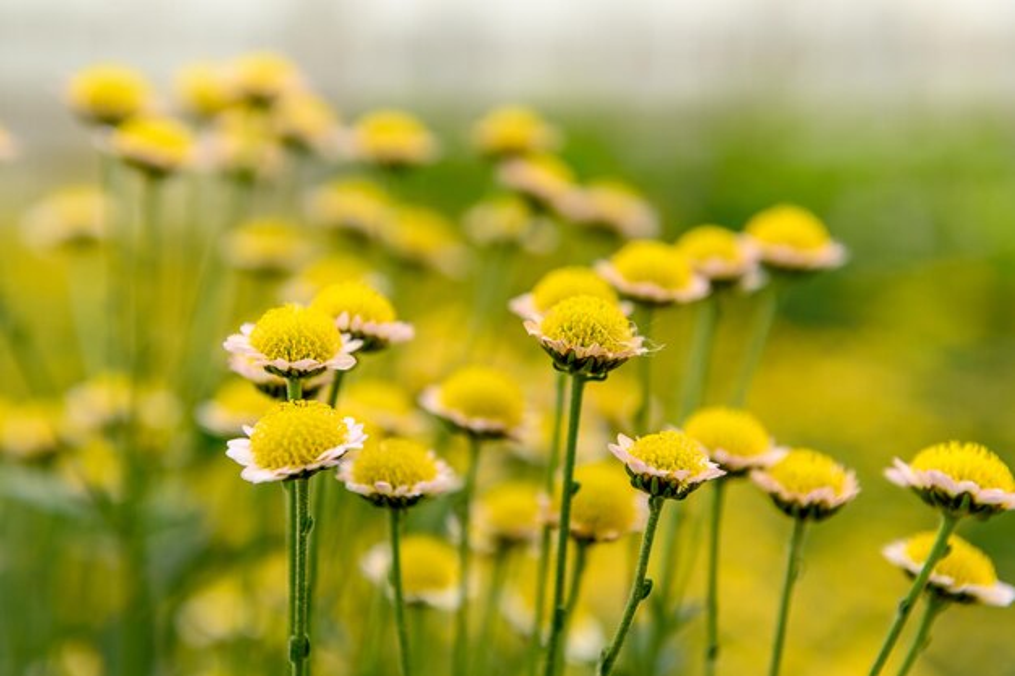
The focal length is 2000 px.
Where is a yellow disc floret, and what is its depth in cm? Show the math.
Location: (295, 435)
Edges: (250, 449), (341, 419)
Size in pixels = √((341 - 250)² + (449 - 419)²) = 96 px
Physical size ≈ 1.5 cm
Depth = focal length × physical size / size in pixels = 2000 × 1.5 / 96 = 31.2 cm
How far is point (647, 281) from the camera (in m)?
0.389
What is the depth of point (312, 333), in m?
0.325
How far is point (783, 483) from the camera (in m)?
0.354
